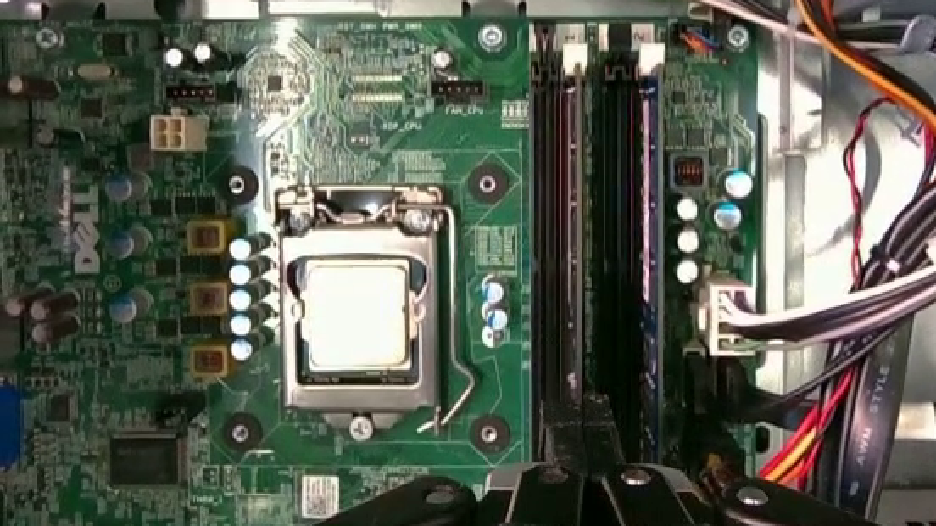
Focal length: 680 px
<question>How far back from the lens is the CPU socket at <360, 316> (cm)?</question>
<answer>Somewhere near 19.4 centimeters.</answer>
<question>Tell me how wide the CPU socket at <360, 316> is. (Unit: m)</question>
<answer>0.045 meters wide.</answer>
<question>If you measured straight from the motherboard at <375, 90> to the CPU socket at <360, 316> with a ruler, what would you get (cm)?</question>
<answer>Roughly 6.6 centimeters.</answer>
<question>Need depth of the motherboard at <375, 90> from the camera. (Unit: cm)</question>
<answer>Around 20.0 centimeters.</answer>
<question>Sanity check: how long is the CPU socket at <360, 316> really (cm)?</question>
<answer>around 6.6 centimeters</answer>
